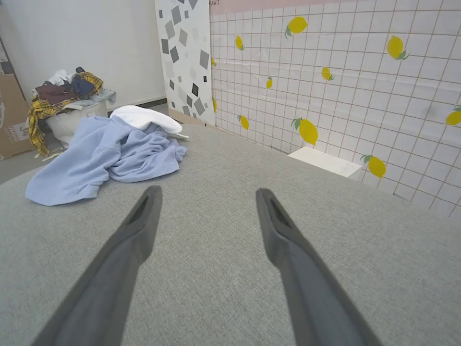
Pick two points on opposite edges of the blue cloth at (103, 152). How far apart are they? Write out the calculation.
Actual span ≈ 22.8 cm
Opposite edges: (35, 175), (165, 133)
Span in pixels = √((165 − 35)² + (175 − 133)²) = 137 px
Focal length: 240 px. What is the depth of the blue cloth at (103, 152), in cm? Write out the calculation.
Depth = focal length × actual span / span in pixels = 240 × 22.8 / 137 = 39.9 cm
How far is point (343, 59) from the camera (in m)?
0.72
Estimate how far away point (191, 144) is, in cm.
50.1
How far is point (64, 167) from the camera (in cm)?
39.2
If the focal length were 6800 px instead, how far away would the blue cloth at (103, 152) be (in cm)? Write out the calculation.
Depth = focal length × actual span / span in pixels = 6800 × 22.8 / 137 = 1131.7 cm
